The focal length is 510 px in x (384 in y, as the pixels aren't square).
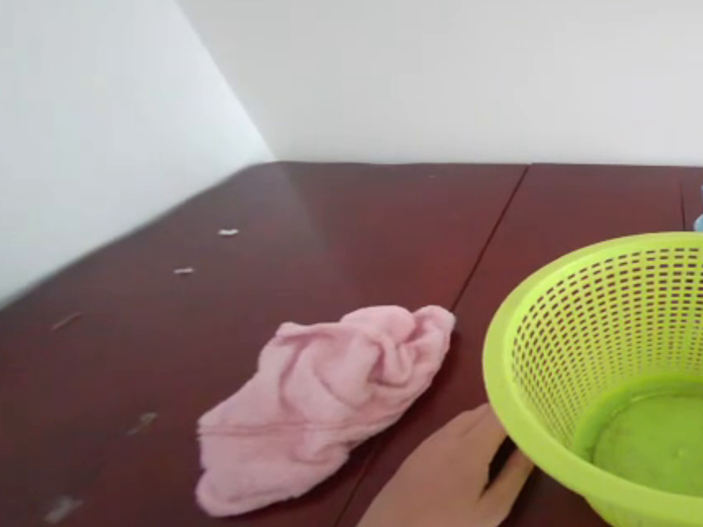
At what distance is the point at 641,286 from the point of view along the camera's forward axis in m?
0.37

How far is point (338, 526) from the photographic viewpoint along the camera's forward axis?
46.0 centimetres

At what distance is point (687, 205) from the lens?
702 mm

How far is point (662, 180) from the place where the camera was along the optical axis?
31.10 inches

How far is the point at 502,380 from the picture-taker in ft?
0.90

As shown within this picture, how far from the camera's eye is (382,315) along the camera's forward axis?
0.59m

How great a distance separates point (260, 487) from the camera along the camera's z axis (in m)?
0.49

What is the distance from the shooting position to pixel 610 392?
0.44 meters
